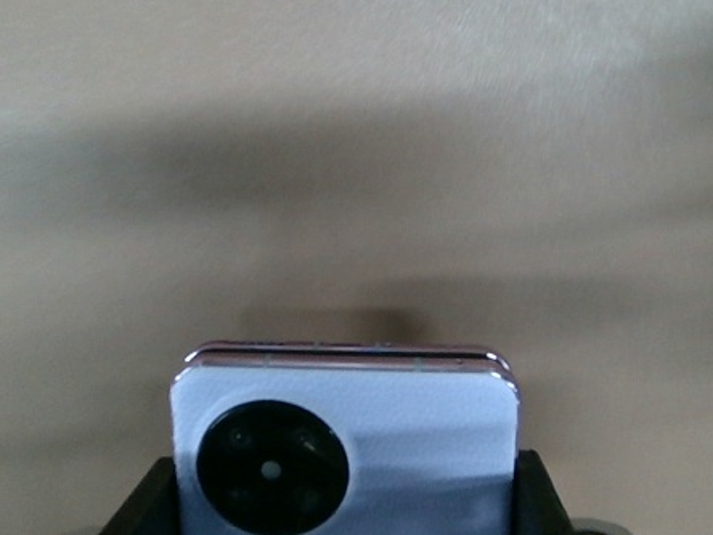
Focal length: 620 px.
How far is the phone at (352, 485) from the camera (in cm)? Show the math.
Physical size: about 7.3 cm
Endpoints: (179, 485), (511, 485)
Apparent size = 511 - 179 = 332 px
Distance from the camera = focal length * physical size / apparent size = 620 * 7.3 / 332 = 13.6 cm
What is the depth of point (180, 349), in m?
0.196
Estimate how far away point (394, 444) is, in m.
0.133
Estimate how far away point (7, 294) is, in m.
0.192
